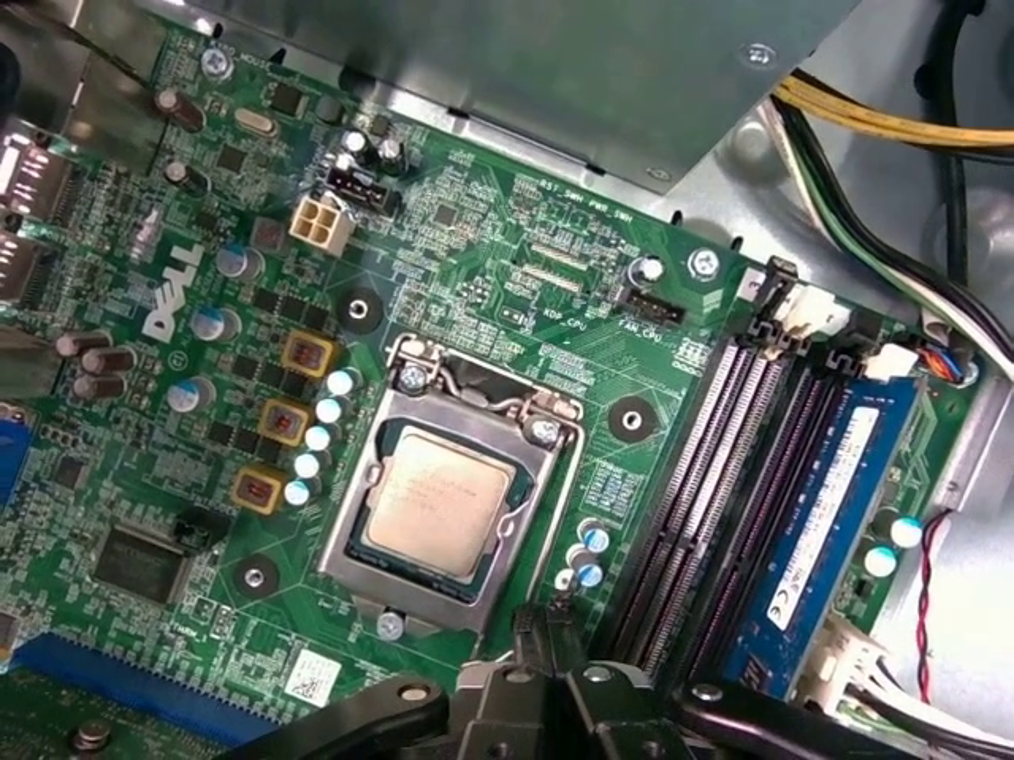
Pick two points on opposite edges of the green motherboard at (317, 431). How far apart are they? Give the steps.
Actual size ≈ 15.9 cm
Endpoints: (210, 695), (439, 132)
Size in the image = √((439 - 210)² + (695 - 132)²) = 608 px
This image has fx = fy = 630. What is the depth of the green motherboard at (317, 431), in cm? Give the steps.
Distance from the camera = focal length · actual size / size in the image = 630 · 15.9 / 608 = 16.5 cm
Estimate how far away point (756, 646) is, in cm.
14.6
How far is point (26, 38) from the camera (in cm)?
12.6
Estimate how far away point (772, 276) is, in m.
0.147
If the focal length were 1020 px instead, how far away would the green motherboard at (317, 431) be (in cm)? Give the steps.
Distance from the camera = focal length · actual size / size in the image = 1020 · 15.9 / 608 = 26.7 cm
